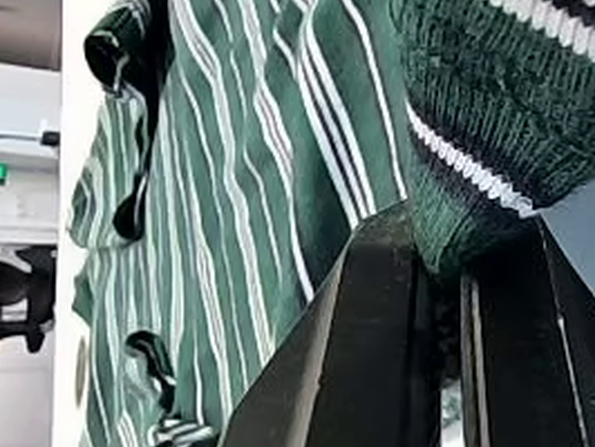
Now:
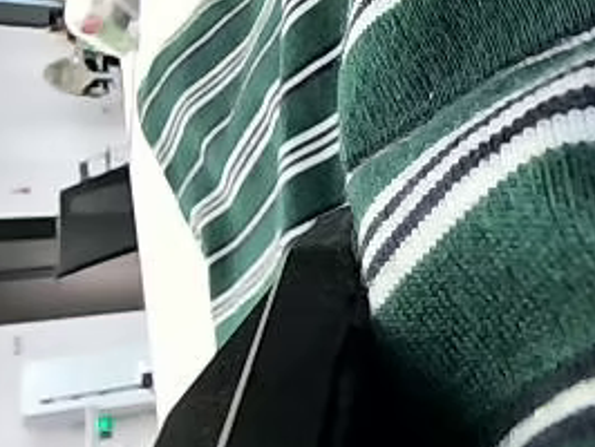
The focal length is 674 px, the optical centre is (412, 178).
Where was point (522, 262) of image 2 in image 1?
moved
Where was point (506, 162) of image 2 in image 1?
moved
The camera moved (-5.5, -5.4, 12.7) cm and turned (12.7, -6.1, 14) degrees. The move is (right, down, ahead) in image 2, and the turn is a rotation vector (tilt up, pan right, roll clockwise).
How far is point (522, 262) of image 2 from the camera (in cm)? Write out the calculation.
Match in image 1: it moved, so can't triangulate
Estimated depth ~ 6.2 cm
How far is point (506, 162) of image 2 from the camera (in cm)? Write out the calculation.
Match in image 1: it moved, so can't triangulate
Estimated depth ~ 6.1 cm
